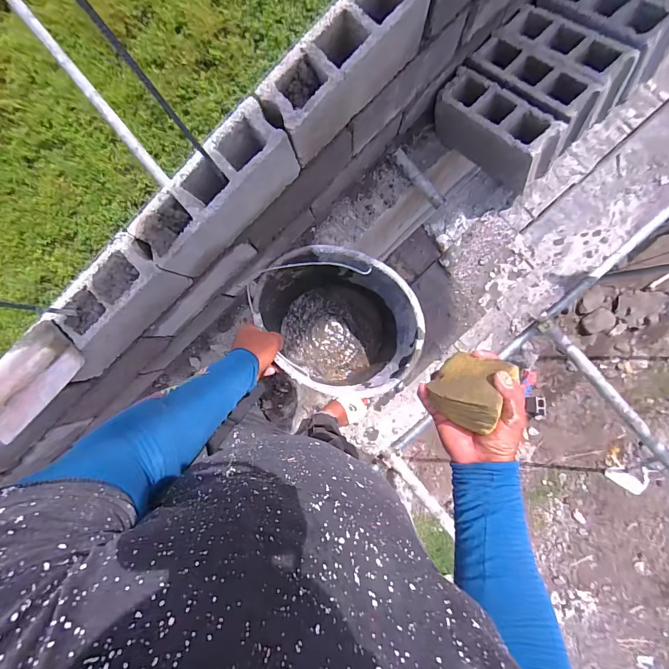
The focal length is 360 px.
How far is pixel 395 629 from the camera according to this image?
198 millimetres

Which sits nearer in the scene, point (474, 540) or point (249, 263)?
point (474, 540)

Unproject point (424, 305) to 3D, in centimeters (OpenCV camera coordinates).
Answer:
(30.4, -9.6, 127.0)

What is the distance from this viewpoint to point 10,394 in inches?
30.97

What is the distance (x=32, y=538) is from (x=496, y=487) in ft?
1.410

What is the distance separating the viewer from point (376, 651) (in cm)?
18.0

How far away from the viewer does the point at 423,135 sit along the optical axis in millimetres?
1357

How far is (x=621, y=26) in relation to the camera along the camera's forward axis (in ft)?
3.638

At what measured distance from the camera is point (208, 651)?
133mm

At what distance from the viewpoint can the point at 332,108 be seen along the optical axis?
2.787 feet

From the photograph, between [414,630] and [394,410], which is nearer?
[414,630]

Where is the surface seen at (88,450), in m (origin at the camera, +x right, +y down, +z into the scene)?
(-0.198, 0.093, 0.277)

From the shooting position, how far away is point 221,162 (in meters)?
0.798

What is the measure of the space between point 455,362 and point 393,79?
845 millimetres

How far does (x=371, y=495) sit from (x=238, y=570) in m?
0.166

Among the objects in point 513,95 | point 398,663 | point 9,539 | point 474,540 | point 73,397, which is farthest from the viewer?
point 513,95

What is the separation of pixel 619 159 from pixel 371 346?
1.084 meters

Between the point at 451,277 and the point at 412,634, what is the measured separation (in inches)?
46.87

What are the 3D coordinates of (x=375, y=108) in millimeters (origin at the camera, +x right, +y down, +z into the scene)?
(104, -594, 1011)

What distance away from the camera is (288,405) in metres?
1.337

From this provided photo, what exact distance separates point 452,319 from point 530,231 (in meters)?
0.379

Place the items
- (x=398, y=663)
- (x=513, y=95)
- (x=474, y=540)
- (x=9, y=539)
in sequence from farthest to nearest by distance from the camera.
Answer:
(x=513, y=95), (x=474, y=540), (x=398, y=663), (x=9, y=539)

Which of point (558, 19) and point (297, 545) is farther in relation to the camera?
point (558, 19)
